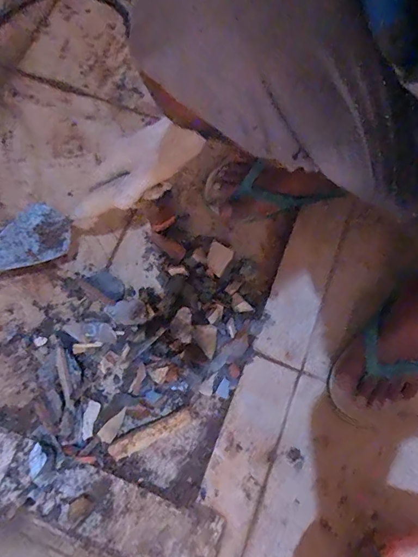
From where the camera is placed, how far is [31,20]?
772 millimetres

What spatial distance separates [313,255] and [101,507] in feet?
1.56

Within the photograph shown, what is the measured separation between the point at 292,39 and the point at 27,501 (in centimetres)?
60.3

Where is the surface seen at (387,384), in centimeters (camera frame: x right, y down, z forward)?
(24.7, 14.7, 55.9)

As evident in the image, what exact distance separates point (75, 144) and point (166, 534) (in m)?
0.63

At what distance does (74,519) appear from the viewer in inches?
20.86

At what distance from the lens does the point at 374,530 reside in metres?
0.53

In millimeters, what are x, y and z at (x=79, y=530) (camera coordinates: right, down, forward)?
(-169, 329, 527)

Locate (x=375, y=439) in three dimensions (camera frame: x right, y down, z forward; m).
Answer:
(0.230, 0.222, 0.557)

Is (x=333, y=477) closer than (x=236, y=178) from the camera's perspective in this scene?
Yes

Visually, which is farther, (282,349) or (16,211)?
(16,211)

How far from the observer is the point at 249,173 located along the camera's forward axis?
654 mm

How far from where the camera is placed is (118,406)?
1.859 ft

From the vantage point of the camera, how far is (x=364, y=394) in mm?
561

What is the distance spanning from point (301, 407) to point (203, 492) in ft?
0.58

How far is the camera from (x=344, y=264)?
0.64 metres

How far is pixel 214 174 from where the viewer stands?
0.67m

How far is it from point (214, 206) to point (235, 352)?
23.4cm

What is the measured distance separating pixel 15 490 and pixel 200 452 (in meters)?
0.25

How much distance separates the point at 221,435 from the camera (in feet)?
1.87
